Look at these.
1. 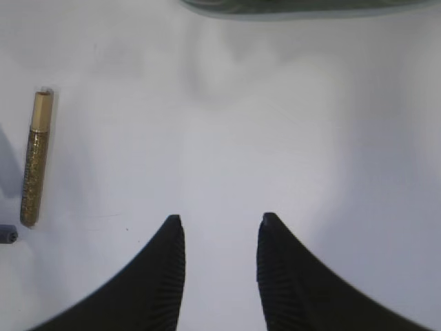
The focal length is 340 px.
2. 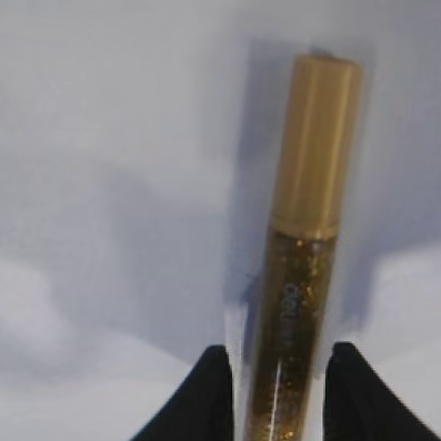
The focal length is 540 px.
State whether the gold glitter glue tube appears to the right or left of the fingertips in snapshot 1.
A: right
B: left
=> B
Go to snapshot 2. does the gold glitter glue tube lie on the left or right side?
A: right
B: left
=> A
